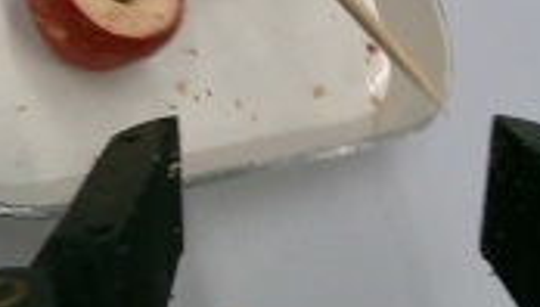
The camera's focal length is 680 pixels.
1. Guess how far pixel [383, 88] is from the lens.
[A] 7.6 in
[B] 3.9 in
A
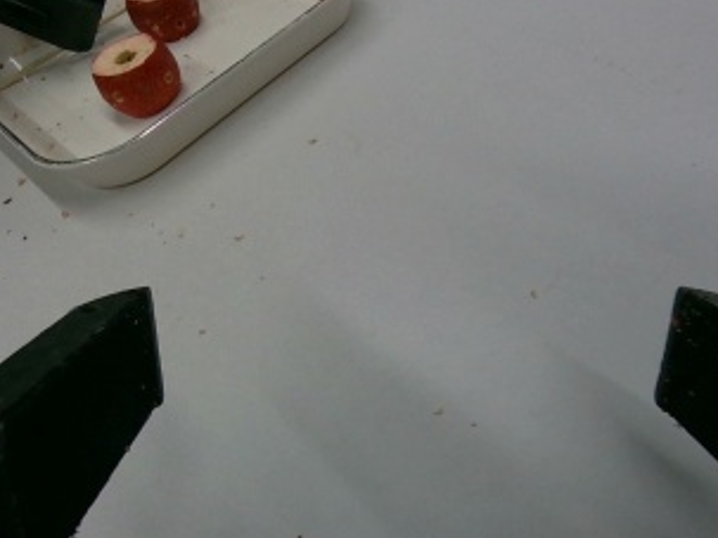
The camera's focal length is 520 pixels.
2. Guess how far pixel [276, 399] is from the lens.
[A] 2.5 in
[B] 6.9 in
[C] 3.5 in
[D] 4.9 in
D
